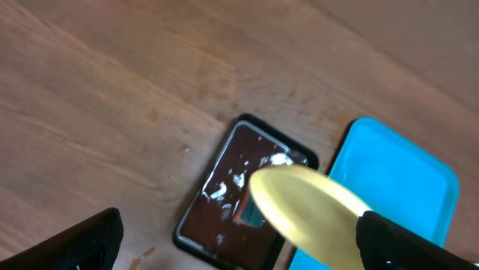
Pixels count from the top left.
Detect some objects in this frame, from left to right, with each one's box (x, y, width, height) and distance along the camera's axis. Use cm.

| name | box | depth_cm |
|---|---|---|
| black tray | [173, 114, 146, 156] | 45.9 |
| blue tray | [290, 118, 170, 152] | 55.1 |

